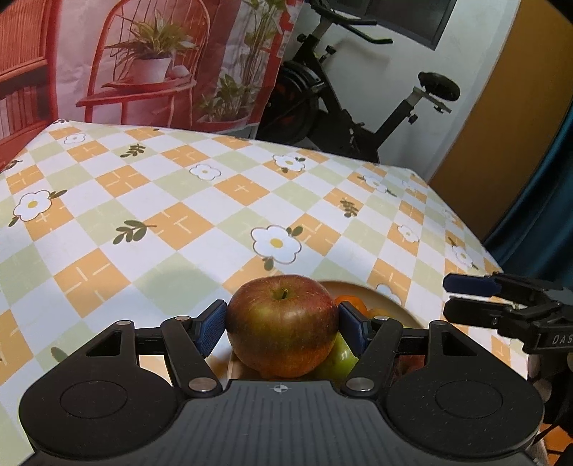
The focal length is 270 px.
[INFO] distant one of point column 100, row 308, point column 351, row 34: point column 351, row 34
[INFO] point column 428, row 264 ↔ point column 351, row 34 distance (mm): 1487
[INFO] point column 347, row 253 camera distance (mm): 318
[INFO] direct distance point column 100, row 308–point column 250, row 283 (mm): 133
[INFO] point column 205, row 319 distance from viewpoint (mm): 118
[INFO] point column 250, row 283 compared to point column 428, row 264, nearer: point column 250, row 283
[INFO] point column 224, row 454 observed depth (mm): 38
